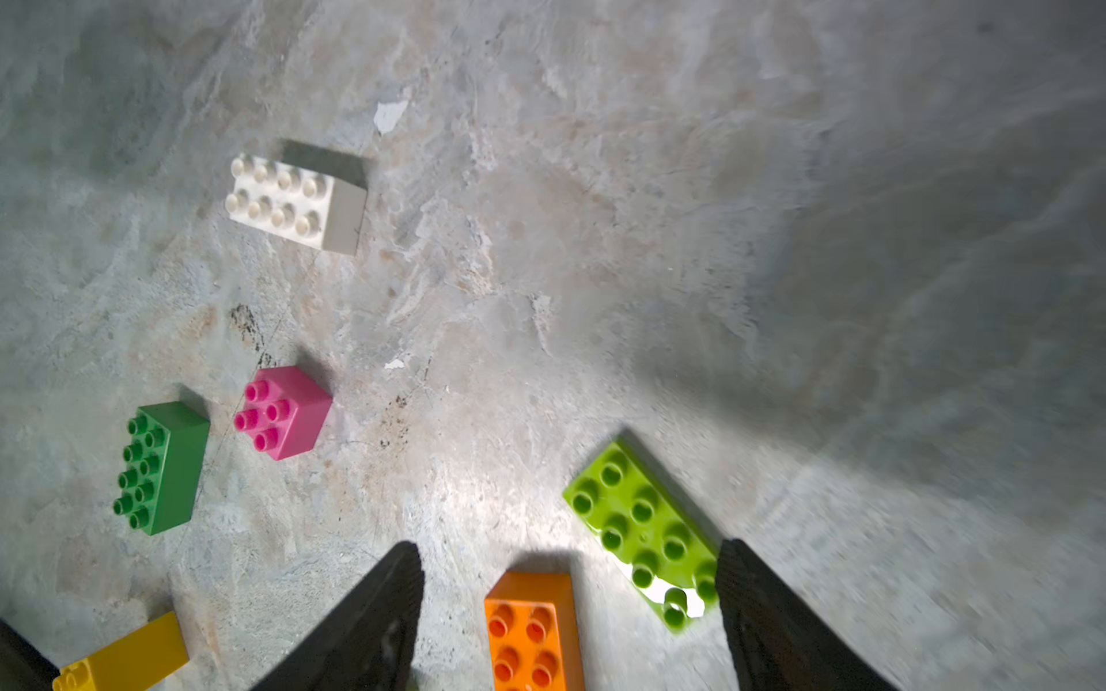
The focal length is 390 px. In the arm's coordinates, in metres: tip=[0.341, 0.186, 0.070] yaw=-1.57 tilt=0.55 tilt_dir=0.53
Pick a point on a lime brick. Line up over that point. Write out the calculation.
Lime brick: pixel (624, 505)
Spot straight below the gripper: (610, 478)
Gap right in the picture ≈ 0.005 m
Gap up in the picture ≈ -0.009 m
Picture right, in the arm's axes = (cos(yaw), sin(yaw)) = (cos(-1.57), sin(-1.57)) = (0.001, -1.000)
Picture up, in the arm's axes = (-sin(yaw), cos(yaw)) = (1.000, 0.001)
Move = gap right × picture right + gap up × picture up = 0.005 × (0.001, -1.000) + (-0.009) × (1.000, 0.001) = (-0.009, -0.005) m
Target = tip + move = (0.341, 0.186) + (-0.009, -0.005) = (0.332, 0.181) m
Length of the move = √((-0.009)² + (-0.005)²) = 0.010 m
Already lined up (within 0.02 m)? 0.010 < 0.02, so yes
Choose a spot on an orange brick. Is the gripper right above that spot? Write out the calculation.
Orange brick: pixel (527, 603)
Spot straight below the gripper: (610, 478)
Gap right in the picture ≈ -0.033 m
Gap up in the picture ≈ -0.050 m
Picture right, in the arm's axes = (cos(yaw), sin(yaw)) = (cos(-1.57), sin(-1.57)) = (0.001, -1.000)
Picture up, in the arm's axes = (-sin(yaw), cos(yaw)) = (1.000, 0.001)
Move = gap right × picture right + gap up × picture up = -0.033 × (0.001, -1.000) + (-0.050) × (1.000, 0.001) = (-0.050, 0.033) m
Target = tip + move = (0.341, 0.186) + (-0.050, 0.033) = (0.291, 0.219) m
Length of the move = √((-0.050)² + 0.033²) = 0.060 m
Lined up (within 0.02 m)? 0.060 ≥ 0.02, so no
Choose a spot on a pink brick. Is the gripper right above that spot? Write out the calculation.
Pink brick: pixel (286, 411)
Spot straight below the gripper: (610, 478)
Gap right in the picture ≈ -0.161 m
Gap up in the picture ≈ 0.017 m
Picture right, in the arm's axes = (cos(yaw), sin(yaw)) = (cos(-1.57), sin(-1.57)) = (0.001, -1.000)
Picture up, in the arm's axes = (-sin(yaw), cos(yaw)) = (1.000, 0.001)
Move = gap right × picture right + gap up × picture up = -0.161 × (0.001, -1.000) + 0.017 × (1.000, 0.001) = (0.017, 0.161) m
Target = tip + move = (0.341, 0.186) + (0.017, 0.161) = (0.358, 0.347) m
Length of the move = √(0.017² + 0.161²) = 0.162 m
Lined up (within 0.02 m)? 0.162 ≥ 0.02, so no
